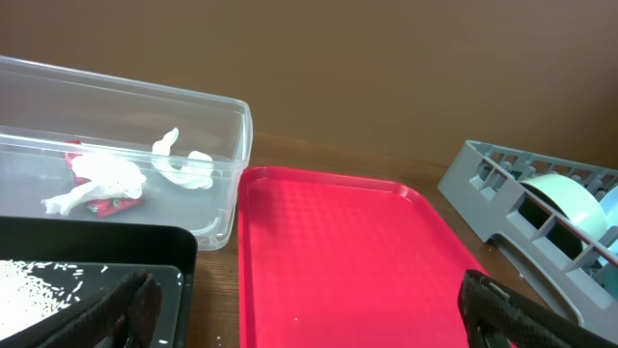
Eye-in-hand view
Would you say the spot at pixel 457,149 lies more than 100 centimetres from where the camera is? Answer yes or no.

No

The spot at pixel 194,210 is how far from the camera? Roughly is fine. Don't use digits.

Thirty centimetres

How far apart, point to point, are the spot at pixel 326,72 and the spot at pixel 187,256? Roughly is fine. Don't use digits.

Forty-one centimetres

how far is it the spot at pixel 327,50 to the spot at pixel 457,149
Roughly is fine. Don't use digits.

Thirty-six centimetres

